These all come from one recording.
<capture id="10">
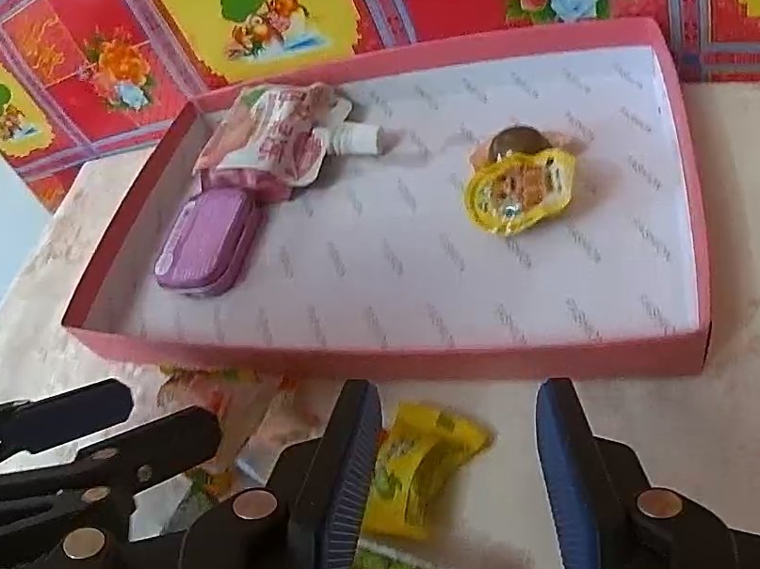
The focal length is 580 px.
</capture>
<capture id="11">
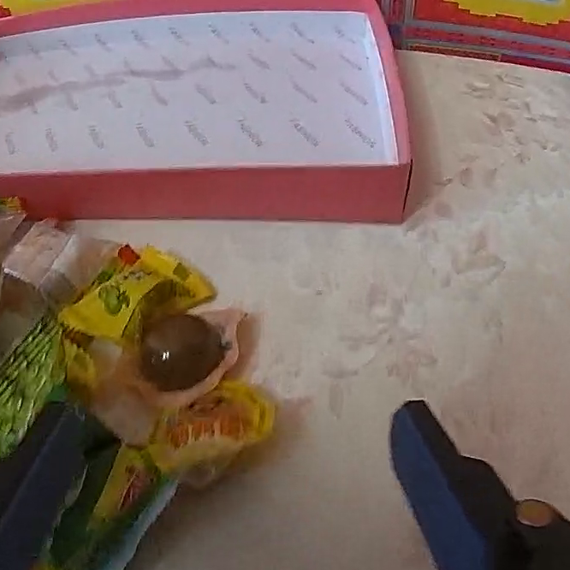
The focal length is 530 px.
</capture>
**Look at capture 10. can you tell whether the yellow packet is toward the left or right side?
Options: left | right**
right

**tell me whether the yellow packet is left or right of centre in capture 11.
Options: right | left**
left

